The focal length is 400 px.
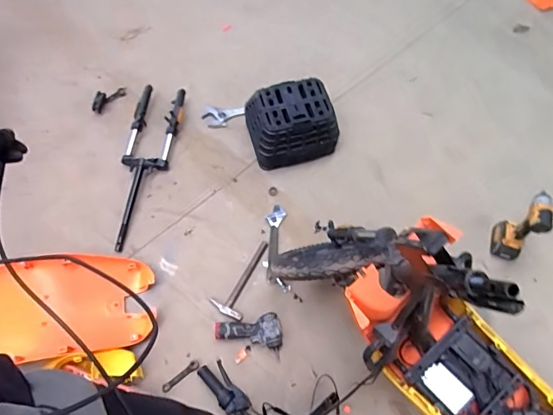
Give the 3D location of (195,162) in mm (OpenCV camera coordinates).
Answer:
(-316, -174, 1569)

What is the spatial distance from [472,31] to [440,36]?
0.629 feet

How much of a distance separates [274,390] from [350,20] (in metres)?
1.740

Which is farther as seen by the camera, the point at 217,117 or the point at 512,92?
the point at 512,92

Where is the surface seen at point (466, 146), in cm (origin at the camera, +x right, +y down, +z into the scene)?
(90.1, -28.9, 191.7)

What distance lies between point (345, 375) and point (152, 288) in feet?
2.210

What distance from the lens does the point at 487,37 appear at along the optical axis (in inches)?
79.39

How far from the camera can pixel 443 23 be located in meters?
2.020

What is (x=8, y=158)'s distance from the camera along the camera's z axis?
0.582 metres

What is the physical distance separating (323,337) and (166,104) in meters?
1.096

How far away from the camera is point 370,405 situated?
1.190 metres

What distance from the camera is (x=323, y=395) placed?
3.890 feet

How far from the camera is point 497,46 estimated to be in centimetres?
200.1

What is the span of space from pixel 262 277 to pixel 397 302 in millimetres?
585

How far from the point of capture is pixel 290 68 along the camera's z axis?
1.814 meters

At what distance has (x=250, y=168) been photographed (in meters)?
1.555

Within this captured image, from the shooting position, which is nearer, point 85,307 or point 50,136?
point 85,307

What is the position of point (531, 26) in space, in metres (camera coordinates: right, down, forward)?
(1.266, -0.899, 2.001)

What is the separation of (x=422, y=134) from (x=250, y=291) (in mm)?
1118

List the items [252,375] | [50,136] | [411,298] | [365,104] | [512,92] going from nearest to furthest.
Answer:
1. [411,298]
2. [252,375]
3. [50,136]
4. [365,104]
5. [512,92]

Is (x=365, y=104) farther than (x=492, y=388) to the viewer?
Yes

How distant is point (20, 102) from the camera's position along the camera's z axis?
1650 mm

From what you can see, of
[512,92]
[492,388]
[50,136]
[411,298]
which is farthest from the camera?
[512,92]
